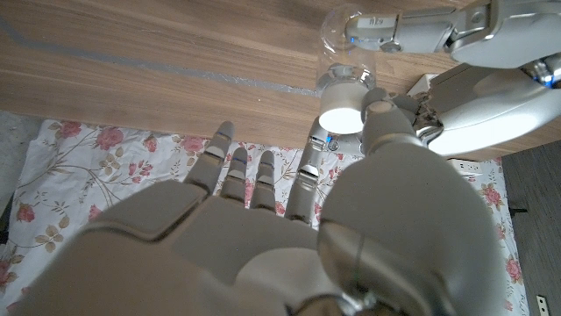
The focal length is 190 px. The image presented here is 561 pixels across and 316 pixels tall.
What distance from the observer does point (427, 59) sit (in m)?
0.314

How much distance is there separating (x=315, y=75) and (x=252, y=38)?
0.399 feet

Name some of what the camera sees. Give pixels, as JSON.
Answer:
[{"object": "white cap", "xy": [343, 114]}]

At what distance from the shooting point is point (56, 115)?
464 mm

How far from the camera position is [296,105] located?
0.425 meters

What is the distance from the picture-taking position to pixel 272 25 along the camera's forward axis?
26.5 cm

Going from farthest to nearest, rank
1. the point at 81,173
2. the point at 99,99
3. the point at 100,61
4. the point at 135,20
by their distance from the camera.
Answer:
the point at 81,173 > the point at 99,99 > the point at 100,61 > the point at 135,20

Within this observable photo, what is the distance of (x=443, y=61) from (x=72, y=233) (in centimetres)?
80.3

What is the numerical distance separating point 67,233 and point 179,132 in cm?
31.5

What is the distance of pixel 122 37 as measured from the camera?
28.1cm

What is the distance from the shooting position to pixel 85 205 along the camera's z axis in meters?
0.460

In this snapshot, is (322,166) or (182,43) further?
(322,166)

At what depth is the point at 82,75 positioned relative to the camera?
348 mm

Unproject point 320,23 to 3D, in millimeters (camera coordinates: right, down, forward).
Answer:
(49, -176, 262)

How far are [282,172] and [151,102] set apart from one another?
1.219 feet

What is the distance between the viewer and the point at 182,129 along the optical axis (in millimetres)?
527

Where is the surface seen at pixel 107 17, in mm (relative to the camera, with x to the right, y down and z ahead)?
(-232, -179, 257)

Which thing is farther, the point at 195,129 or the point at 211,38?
the point at 195,129
